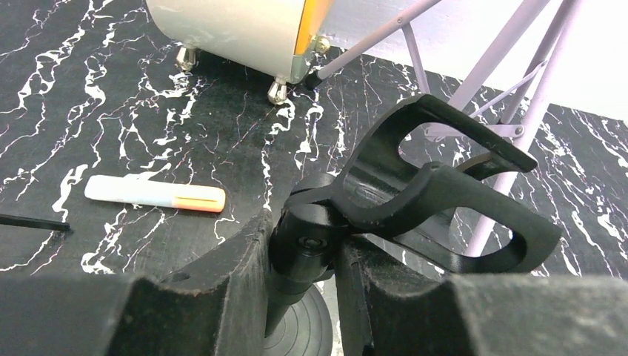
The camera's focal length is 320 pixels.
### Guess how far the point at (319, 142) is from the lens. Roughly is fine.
16 inches or so.

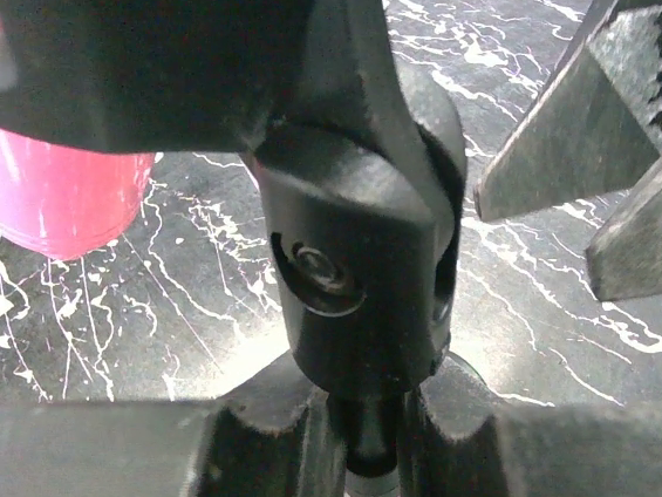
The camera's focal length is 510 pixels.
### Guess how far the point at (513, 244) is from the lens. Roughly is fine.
13 inches or so.

